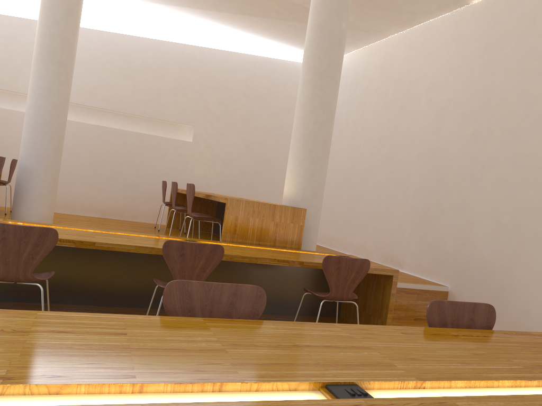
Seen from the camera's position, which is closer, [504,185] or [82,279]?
[82,279]

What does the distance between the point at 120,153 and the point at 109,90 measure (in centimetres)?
95

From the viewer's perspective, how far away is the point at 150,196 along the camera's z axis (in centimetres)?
740

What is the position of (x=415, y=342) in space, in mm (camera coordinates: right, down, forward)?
(502, 487, 1634)

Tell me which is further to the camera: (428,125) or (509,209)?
(428,125)

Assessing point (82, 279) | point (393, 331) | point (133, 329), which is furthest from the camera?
point (82, 279)

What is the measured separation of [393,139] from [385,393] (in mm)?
5400

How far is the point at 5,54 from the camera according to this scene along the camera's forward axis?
21.6 ft

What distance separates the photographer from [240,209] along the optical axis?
411 centimetres

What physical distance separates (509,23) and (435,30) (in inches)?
46.0

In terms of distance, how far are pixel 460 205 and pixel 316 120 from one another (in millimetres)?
1778

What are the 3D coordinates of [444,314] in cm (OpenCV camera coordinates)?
(76, 49, 206)

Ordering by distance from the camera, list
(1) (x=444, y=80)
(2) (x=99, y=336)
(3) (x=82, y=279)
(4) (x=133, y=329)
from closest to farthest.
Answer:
1. (2) (x=99, y=336)
2. (4) (x=133, y=329)
3. (3) (x=82, y=279)
4. (1) (x=444, y=80)

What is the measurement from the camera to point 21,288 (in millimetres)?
3492

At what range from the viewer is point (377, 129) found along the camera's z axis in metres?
6.65

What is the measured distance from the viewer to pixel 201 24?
741 centimetres

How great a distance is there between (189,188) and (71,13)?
248 centimetres

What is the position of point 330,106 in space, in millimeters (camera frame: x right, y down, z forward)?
(615, -997, 4844)

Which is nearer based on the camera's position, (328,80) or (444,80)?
(328,80)

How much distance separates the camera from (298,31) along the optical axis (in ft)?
23.1

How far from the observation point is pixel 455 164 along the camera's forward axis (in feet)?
16.8

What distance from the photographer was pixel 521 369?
150 cm

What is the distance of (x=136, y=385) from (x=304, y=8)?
6.01 meters
